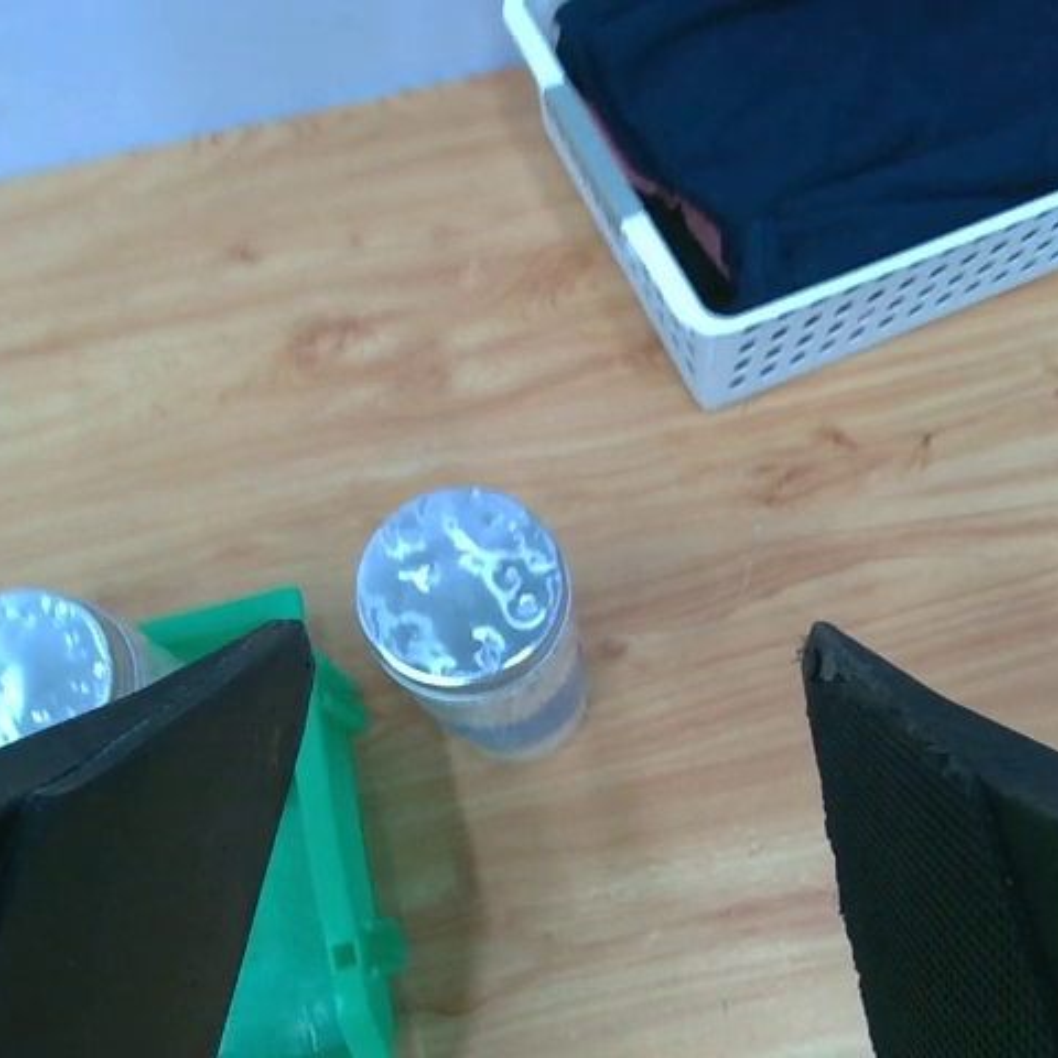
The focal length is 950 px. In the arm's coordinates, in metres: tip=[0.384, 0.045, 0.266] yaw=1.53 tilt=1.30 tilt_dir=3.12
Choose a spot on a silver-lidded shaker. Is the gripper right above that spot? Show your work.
Silver-lidded shaker: pixel (466, 585)
Spot straight below the gripper: (611, 836)
Error right in the picture ≈ -0.032 m
Error up in the picture ≈ 0.047 m
Picture right, in the arm's axes = (cos(yaw), sin(yaw)) = (cos(1.53), sin(1.53)) = (0.041, 0.999)
Picture up, in the arm's axes = (-sin(yaw), cos(yaw)) = (-0.999, 0.041)
Move = error right × picture right + error up × picture up = -0.032 × (0.041, 0.999) + 0.047 × (-0.999, 0.041) = (-0.048, -0.030) m
New position = tip + move = (0.384, 0.045) + (-0.048, -0.030) = (0.336, 0.015) m
Length of the move = √((-0.048)² + (-0.030)²) = 0.057 m
Lined up (within 0.02 m)? 0.057 ≥ 0.02, so no
